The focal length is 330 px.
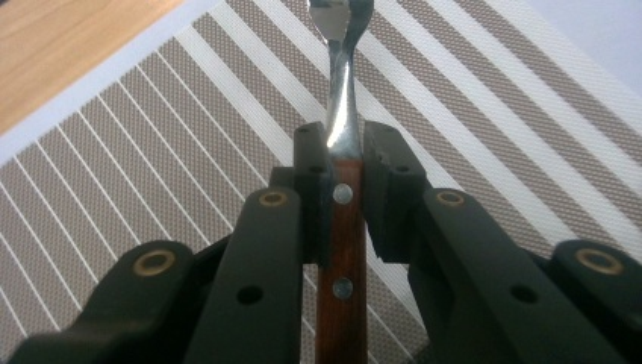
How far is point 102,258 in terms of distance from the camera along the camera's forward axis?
14.7 cm

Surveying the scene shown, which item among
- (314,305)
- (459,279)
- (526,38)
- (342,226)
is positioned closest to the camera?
(459,279)

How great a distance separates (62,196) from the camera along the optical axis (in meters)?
0.15

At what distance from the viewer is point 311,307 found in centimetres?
14.1

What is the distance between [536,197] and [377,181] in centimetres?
10.3

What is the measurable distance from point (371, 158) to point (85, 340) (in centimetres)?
7.5

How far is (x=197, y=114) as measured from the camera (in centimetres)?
16.1

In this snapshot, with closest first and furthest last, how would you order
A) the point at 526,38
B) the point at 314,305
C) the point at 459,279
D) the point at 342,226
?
the point at 459,279
the point at 342,226
the point at 314,305
the point at 526,38

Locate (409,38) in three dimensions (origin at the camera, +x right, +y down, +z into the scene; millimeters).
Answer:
(46, -73, 167)

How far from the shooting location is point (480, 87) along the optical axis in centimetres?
16.1

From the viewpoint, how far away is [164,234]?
14.9cm

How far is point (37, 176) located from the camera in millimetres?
157

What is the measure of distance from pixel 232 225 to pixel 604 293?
129mm

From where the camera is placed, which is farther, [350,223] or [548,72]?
[548,72]

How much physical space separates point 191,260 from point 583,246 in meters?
0.08

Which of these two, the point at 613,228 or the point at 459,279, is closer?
the point at 459,279

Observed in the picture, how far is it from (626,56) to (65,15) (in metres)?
0.29

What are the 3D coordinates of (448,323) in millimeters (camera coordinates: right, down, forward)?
(26, 29, 66)

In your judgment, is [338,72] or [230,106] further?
[230,106]

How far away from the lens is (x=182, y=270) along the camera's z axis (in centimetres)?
6.1

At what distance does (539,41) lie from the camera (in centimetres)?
16.5

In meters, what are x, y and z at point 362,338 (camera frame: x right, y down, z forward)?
(0.012, 0.044, 0.091)

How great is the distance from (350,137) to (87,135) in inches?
5.37
